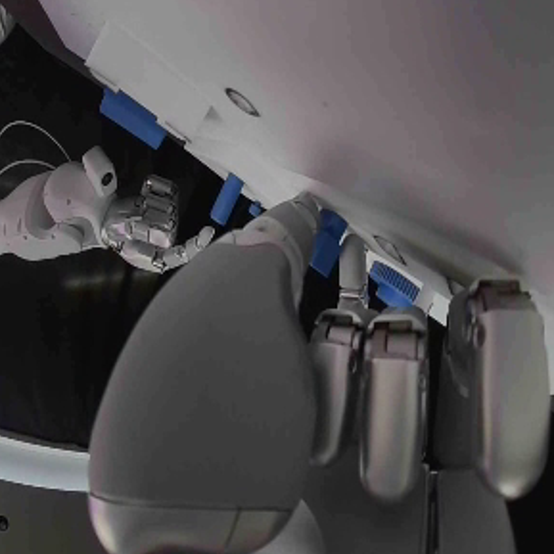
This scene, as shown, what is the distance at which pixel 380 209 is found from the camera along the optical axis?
0.261 ft

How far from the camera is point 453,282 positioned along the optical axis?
0.08 meters

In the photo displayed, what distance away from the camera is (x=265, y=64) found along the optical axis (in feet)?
0.15

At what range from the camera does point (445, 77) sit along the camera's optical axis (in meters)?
0.02

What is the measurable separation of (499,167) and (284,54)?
1.50 inches

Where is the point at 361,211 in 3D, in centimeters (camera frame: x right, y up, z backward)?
(3.4, 2.1, -9.9)

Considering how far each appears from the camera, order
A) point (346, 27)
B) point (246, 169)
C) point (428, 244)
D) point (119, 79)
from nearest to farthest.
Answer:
point (346, 27), point (428, 244), point (119, 79), point (246, 169)

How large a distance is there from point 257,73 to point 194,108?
9.2cm

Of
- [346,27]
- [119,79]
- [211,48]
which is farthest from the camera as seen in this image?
[119,79]

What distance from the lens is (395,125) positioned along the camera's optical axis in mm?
38

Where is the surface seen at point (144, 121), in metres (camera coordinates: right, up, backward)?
(-0.114, 0.107, -0.191)

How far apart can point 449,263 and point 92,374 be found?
118.3cm

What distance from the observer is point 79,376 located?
0.88 meters

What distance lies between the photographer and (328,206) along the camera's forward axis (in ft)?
0.43

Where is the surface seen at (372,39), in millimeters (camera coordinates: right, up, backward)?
(12, 24, -26)

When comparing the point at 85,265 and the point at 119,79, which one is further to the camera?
the point at 85,265

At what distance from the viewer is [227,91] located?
0.07 m

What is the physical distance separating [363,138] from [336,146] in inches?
0.50

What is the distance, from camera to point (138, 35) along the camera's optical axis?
8.6 cm

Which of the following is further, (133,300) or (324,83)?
(133,300)

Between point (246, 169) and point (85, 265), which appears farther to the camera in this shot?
point (85, 265)

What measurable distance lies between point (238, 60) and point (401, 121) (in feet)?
0.12
